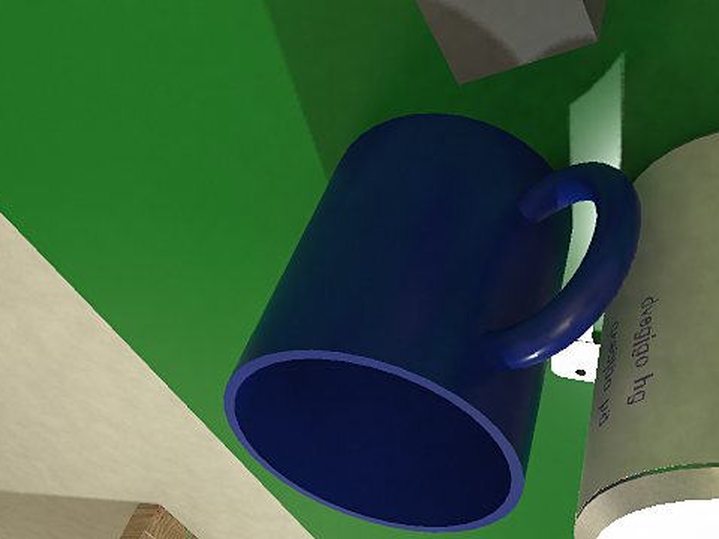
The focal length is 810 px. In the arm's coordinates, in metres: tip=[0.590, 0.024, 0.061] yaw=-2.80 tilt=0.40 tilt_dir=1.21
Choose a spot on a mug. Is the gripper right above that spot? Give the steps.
Mug: at (429, 313)
Spot straight below the gripper: (524, 9)
Offset right in the image ≈ -0.006 m
Offset up in the image ≈ -0.056 m
Image right, in the arm's axes = (cos(yaw), sin(yaw)) = (cos(-2.80), sin(-2.80)) = (-0.942, -0.335)
Image up, in the arm's axes = (-sin(yaw), cos(yaw)) = (0.335, -0.942)
Move = offset right × image right + offset up × image up = -0.006 × (-0.942, -0.335) + (-0.056) × (0.335, -0.942) = (-0.013, 0.055) m
Goal = tip + move = (0.590, 0.024) + (-0.013, 0.055) = (0.577, 0.079) m
Distance to move = √((-0.013)² + 0.055²) = 0.057 m
Lined up (within 0.02 m)? 0.057 ≥ 0.02, so no
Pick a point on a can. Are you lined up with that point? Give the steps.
Can: at (718, 348)
Spot straight below the gripper: (524, 9)
Offset right in the image ≈ 0.054 m
Offset up in the image ≈ -0.040 m
Image right, in the arm's axes = (cos(yaw), sin(yaw)) = (cos(-2.80), sin(-2.80)) = (-0.942, -0.335)
Image up, in the arm's axes = (-sin(yaw), cos(yaw)) = (0.335, -0.942)
Move = offset right × image right + offset up × image up = 0.054 × (-0.942, -0.335) + (-0.040) × (0.335, -0.942) = (-0.064, 0.020) m
Goal = tip + move = (0.590, 0.024) + (-0.064, 0.020) = (0.526, 0.044) m
Distance to move = √((-0.064)² + 0.020²) = 0.067 m
Lined up (within 0.02 m)? 0.067 ≥ 0.02, so no
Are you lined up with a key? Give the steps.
Key: at (578, 358)
Spot straight below the gripper: (524, 9)
Offset right in the image ≈ 0.040 m
Offset up in the image ≈ -0.147 m
Image right, in the arm's axes = (cos(yaw), sin(yaw)) = (cos(-2.80), sin(-2.80)) = (-0.942, -0.335)
Image up, in the arm's axes = (-sin(yaw), cos(yaw)) = (0.335, -0.942)
Move = offset right × image right + offset up × image up = 0.040 × (-0.942, -0.335) + (-0.147) × (0.335, -0.942) = (-0.087, 0.125) m
Goal = tip + move = (0.590, 0.024) + (-0.087, 0.125) = (0.503, 0.149) m
Distance to move = √((-0.087)² + 0.125²) = 0.152 m
Lined up (within 0.02 m)? 0.152 ≥ 0.02, so no
